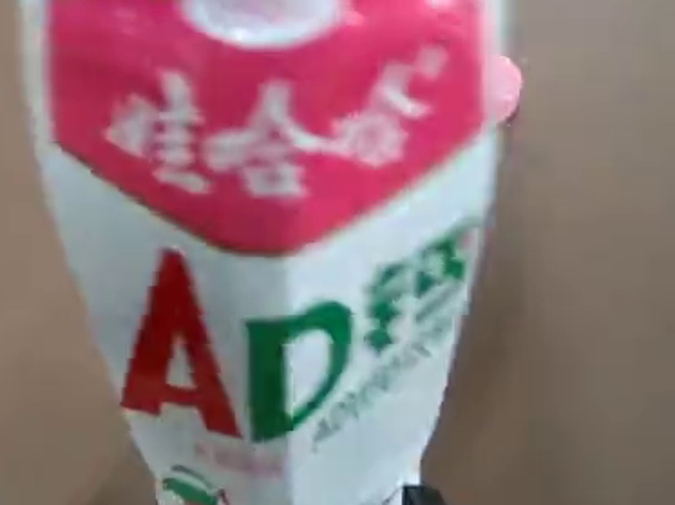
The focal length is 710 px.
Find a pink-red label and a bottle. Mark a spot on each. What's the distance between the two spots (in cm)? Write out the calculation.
Pink-red label: at (261, 95), depth ≈ 7.3 cm
Bottle: at (265, 2), depth ≈ 7.0 cm
Offset in the image plane ≈ 0.9 cm
Depth offset = 7.3 - 7.0 = 0.3 cm
Straight-line distance = √(offset in the image plane² + depth offset²) = √(0.9² + 0.3²) = 0.9 cm
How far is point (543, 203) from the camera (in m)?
0.252
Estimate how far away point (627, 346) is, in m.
0.212
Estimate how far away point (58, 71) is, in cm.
8.1
